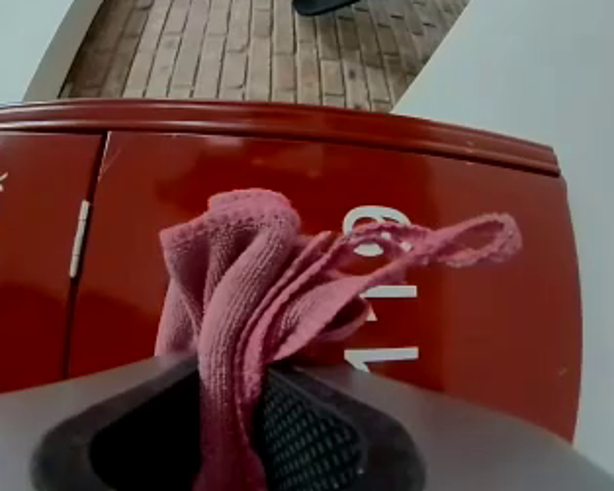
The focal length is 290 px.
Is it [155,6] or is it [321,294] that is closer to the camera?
[321,294]

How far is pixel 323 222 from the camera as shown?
139 mm

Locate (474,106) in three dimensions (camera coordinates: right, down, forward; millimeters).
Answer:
(186, -142, 291)

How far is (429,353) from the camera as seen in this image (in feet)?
0.455

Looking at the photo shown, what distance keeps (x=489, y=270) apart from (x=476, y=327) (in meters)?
0.030

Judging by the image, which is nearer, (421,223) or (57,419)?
(57,419)

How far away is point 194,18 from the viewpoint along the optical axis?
63.2 centimetres

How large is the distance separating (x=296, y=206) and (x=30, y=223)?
5.25 inches

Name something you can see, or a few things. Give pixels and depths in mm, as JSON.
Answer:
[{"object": "cloth", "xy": [243, 270], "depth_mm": 99}]

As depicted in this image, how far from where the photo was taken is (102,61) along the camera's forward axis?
545 mm

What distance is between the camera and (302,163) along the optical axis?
14.2 cm

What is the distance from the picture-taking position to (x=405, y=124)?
159 millimetres

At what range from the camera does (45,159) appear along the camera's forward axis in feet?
0.364

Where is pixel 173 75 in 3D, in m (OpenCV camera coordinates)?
(-0.307, -0.408, 0.582)

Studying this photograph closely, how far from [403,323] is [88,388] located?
0.126 metres

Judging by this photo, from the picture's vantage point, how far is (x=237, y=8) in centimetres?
67.0

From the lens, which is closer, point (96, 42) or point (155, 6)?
point (96, 42)
